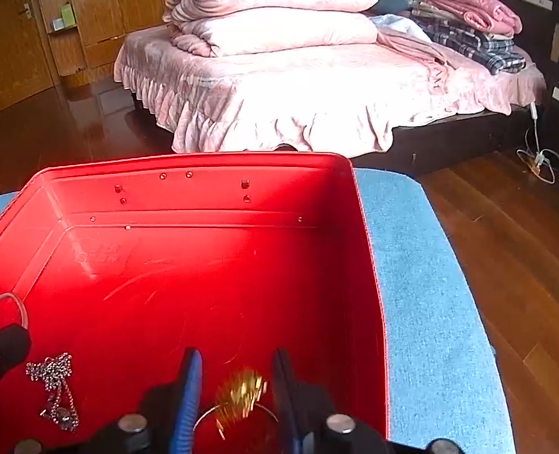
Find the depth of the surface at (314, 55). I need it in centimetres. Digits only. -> 95.9
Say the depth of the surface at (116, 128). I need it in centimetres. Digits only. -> 185.1
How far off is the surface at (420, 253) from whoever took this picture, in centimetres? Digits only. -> 25.9
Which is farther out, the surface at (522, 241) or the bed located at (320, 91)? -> surface at (522, 241)
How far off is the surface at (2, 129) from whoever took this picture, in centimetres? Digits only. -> 221.9
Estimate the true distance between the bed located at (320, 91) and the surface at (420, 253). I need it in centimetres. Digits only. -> 71.1
